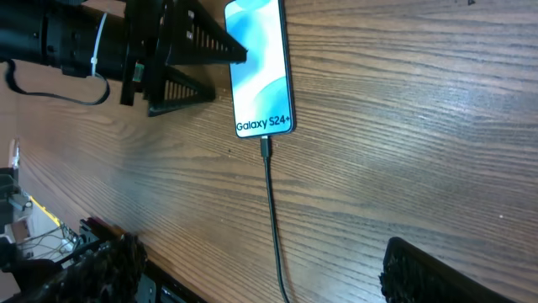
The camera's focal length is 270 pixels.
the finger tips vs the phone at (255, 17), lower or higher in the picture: lower
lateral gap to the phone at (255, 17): left 1.4 centimetres
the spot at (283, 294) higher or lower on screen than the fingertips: lower
